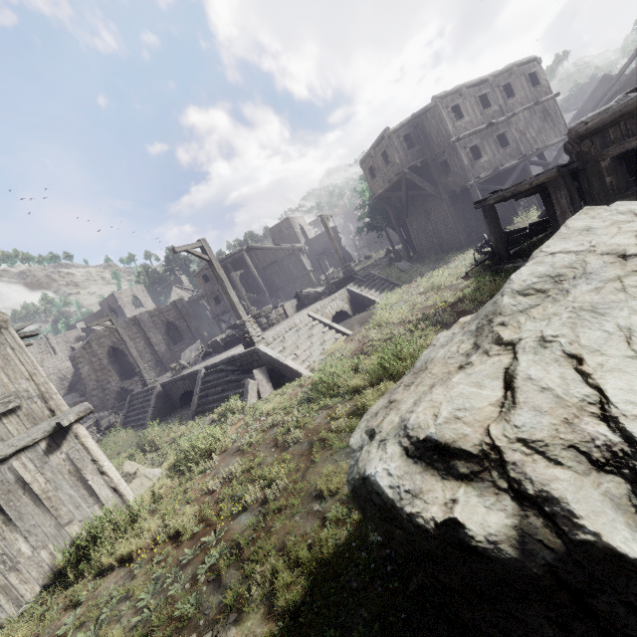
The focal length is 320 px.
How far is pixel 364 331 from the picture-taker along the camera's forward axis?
1279 cm

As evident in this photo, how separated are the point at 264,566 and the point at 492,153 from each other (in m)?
24.6

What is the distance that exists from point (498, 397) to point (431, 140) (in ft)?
77.8

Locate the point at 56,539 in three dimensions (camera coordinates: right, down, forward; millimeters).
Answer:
(-5282, 4460, 6414)

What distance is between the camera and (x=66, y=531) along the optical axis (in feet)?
21.5

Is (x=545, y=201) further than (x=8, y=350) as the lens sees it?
Yes

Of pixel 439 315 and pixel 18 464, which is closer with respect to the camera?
pixel 18 464

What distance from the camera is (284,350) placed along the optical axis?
12547mm

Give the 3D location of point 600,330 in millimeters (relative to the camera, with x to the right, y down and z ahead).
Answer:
(2014, 89, 2273)

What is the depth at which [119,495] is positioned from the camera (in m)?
7.40

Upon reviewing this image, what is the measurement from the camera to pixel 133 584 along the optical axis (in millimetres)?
4824

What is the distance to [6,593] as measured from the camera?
5.71 m

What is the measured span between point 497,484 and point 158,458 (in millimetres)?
11231

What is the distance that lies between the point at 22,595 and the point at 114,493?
6.51 ft

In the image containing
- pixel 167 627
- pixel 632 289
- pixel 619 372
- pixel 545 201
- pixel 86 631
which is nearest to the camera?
pixel 619 372

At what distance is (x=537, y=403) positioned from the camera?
6.26ft

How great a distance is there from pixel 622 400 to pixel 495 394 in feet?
2.03

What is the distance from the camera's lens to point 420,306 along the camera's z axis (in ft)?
42.1

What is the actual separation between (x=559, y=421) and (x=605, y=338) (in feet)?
2.98

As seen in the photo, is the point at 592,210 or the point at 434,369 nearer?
the point at 434,369

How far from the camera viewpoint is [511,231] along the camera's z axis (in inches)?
488

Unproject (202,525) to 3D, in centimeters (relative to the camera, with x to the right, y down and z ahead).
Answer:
(-207, 368, 568)

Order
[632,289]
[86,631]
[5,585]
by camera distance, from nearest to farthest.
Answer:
[632,289] → [86,631] → [5,585]
